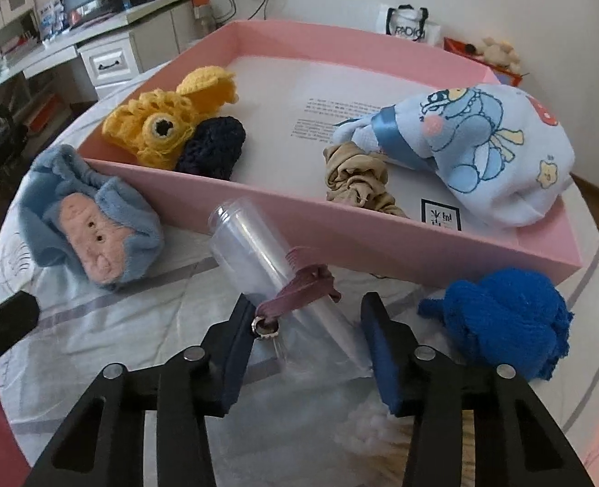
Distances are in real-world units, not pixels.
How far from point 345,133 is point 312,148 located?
0.031 metres

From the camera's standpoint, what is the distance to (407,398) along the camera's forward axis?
0.063 m

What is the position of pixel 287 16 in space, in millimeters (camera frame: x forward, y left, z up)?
(925, 60, 975)

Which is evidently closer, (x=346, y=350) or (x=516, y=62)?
(x=346, y=350)

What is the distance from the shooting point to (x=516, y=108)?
0.300 ft

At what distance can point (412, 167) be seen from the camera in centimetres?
15.1

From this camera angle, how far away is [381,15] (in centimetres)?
81.9

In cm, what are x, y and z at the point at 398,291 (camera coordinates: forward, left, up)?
(12.7, -4.7, -2.3)

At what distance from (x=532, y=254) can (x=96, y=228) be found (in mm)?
193

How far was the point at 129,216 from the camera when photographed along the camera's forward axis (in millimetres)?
112

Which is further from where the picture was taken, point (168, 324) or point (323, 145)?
point (323, 145)

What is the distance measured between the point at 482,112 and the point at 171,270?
16.7 centimetres

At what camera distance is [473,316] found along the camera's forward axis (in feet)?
0.270

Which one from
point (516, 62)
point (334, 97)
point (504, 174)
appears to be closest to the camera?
point (504, 174)

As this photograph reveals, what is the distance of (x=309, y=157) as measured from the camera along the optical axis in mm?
175

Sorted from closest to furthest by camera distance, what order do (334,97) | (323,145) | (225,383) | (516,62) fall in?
(225,383) < (323,145) < (334,97) < (516,62)

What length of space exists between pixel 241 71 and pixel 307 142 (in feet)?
0.457

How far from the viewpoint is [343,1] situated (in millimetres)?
823

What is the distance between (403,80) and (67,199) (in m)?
0.303

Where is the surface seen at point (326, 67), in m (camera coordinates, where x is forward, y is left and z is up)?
(0.249, -0.027, 0.180)

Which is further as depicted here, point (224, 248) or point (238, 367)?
point (224, 248)

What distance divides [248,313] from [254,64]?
26.5 cm

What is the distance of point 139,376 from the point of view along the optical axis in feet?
0.229
